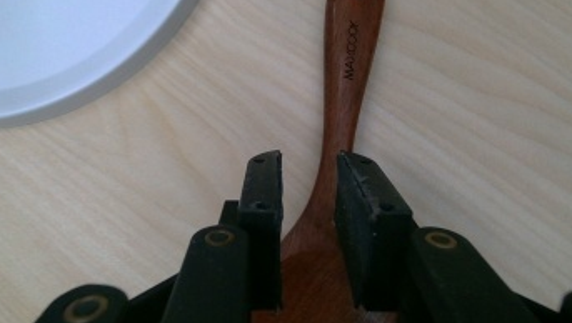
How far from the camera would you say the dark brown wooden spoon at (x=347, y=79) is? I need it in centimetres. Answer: 14.6
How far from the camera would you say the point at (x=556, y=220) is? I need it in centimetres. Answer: 15.3
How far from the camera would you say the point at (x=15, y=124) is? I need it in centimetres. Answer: 15.2
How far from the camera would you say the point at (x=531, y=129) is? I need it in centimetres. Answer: 15.6
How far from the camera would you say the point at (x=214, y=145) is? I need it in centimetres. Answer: 15.5
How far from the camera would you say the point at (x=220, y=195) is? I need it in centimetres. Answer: 15.3
